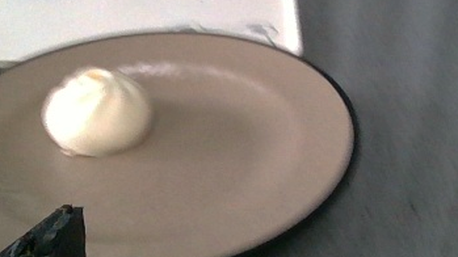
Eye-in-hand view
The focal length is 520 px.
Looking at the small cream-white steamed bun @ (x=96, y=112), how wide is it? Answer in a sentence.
Measured across, the small cream-white steamed bun @ (x=96, y=112) comes to 56 millimeters.

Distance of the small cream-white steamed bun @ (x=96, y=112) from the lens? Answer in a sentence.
From where the picture was taken, the small cream-white steamed bun @ (x=96, y=112) is about 274 millimeters away.

